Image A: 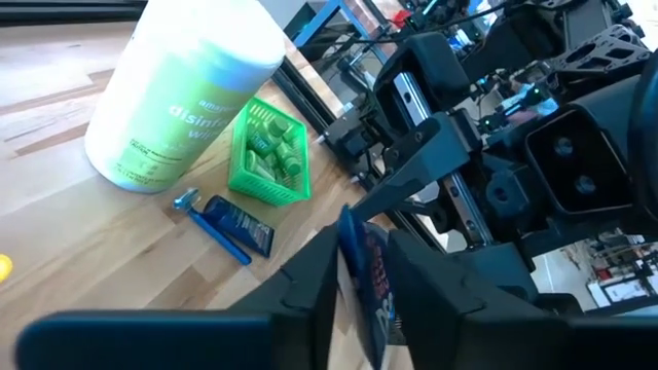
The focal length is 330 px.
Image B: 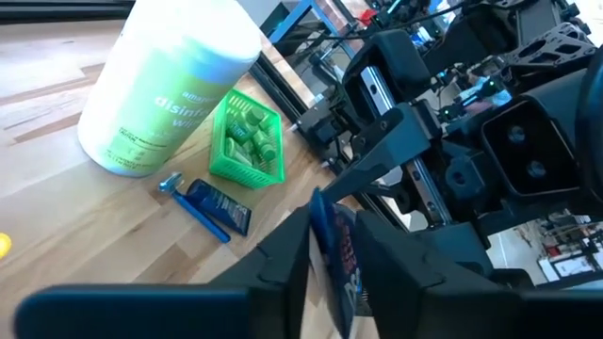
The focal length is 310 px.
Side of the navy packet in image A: left.
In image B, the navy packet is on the left.
